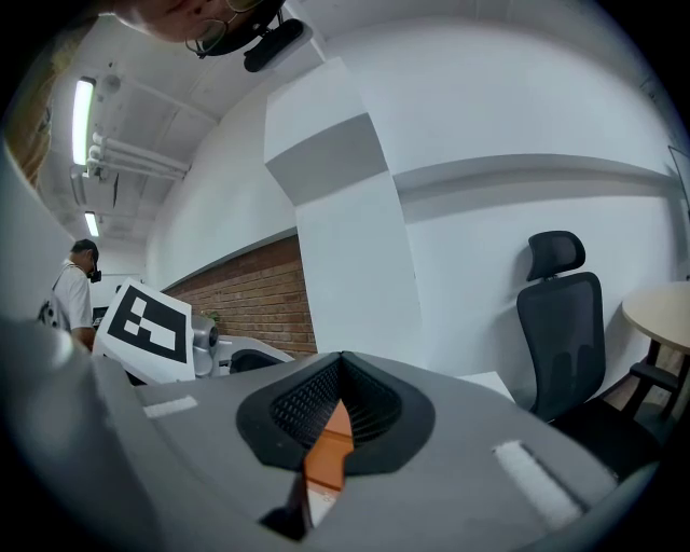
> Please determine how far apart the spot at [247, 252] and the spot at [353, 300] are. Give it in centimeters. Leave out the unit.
89.1
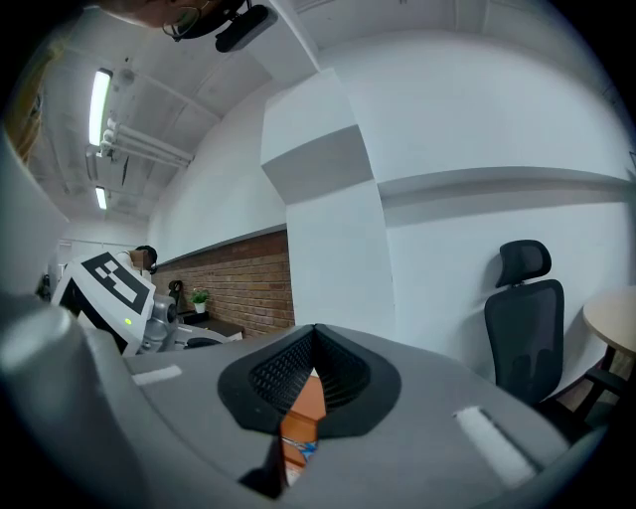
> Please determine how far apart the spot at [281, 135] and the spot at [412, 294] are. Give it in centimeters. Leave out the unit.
87.8
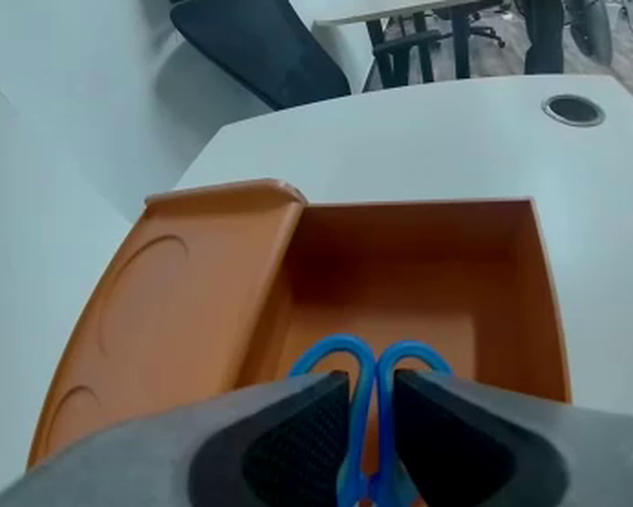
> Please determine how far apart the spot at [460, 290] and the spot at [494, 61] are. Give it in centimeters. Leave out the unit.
221.6
